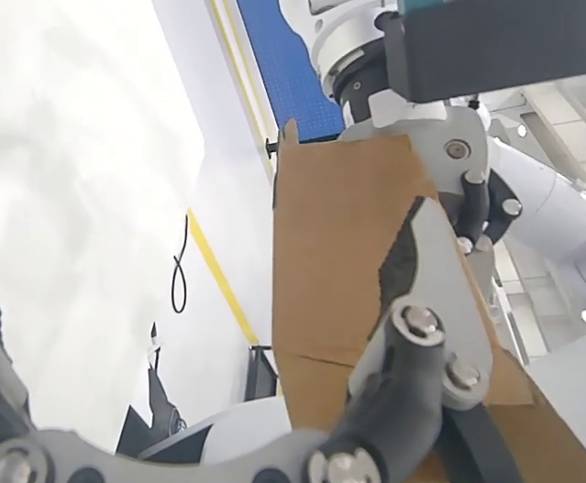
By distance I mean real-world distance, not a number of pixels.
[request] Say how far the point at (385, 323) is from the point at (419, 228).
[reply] Close to 3.3 cm.
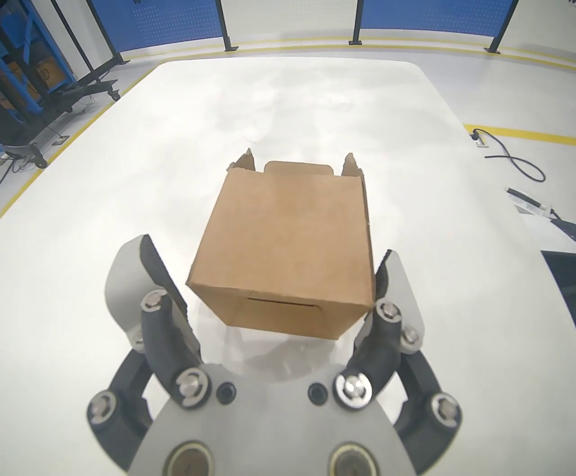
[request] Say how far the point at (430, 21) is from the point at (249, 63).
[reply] Close to 297.8 cm.
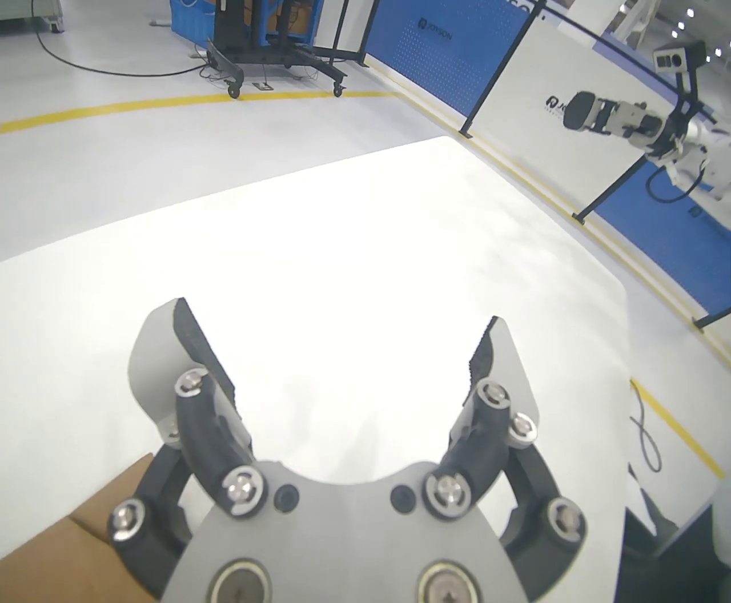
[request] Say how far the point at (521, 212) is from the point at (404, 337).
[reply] Close to 52.4 cm.
